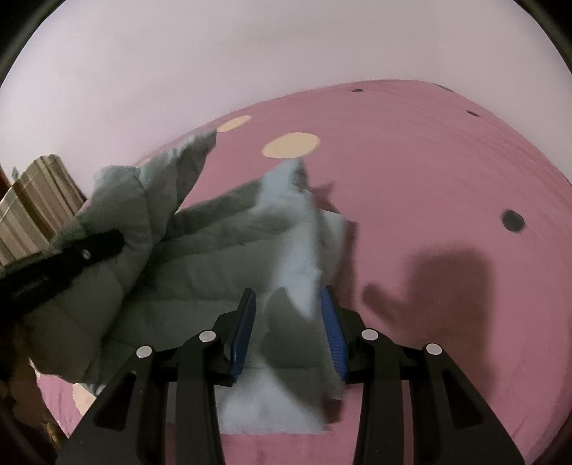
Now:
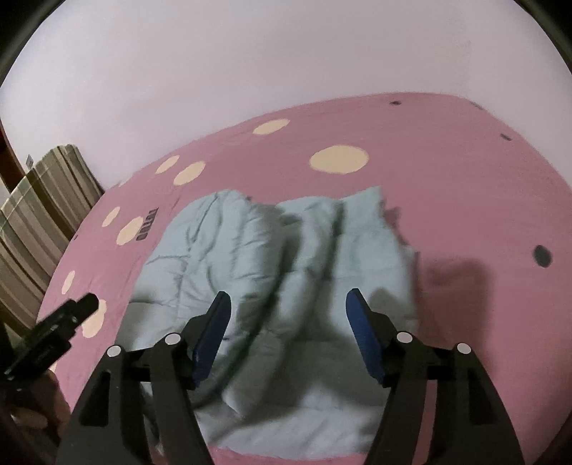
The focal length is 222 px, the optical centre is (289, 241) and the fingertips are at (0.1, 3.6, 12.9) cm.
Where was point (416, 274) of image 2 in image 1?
[349, 245]
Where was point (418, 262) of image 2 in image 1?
[354, 233]
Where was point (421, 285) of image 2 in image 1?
[357, 256]
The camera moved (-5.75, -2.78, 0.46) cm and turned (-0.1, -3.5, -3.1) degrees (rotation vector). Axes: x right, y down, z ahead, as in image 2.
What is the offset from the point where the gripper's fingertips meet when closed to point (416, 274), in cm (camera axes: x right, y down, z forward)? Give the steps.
Same point in image 1: (349, 245)
Lens distortion: too large to triangulate
Estimated depth ~ 20.7 cm
Right of the camera ~ 13.5 cm
Down from the camera ~ 3.6 cm
From the fingertips = (right, down, depth) - fingertips = (13.5, 3.6, 20.7) - (0.1, 3.6, 12.9) = (13.4, 0.0, 7.8) cm
Would the fingertips close on that exact spot? no
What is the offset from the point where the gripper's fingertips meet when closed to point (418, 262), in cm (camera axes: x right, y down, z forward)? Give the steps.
Same point in image 1: (354, 233)
Lens distortion: too large to triangulate
Estimated depth ~ 21.6 cm
Right of the camera ~ 14.2 cm
Down from the camera ~ 2.3 cm
From the fingertips = (right, down, depth) - fingertips = (14.2, 2.3, 21.6) - (0.1, 3.6, 12.9) = (14.1, -1.3, 8.7) cm
Would the fingertips close on that exact spot? no
